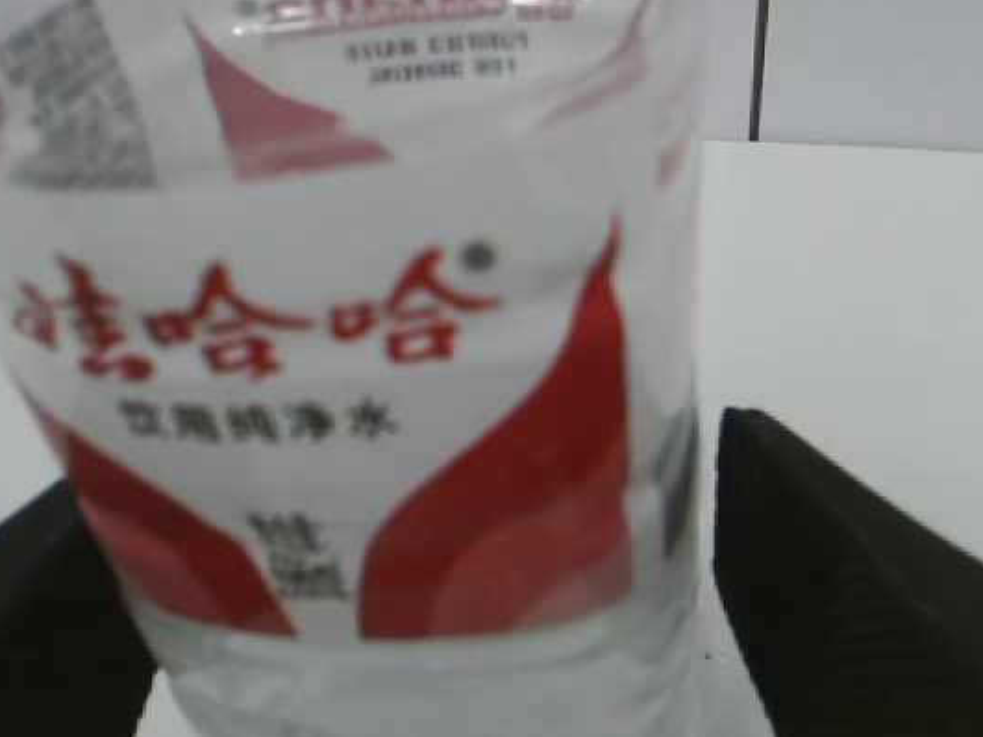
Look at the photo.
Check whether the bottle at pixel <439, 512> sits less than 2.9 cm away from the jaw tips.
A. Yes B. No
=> B
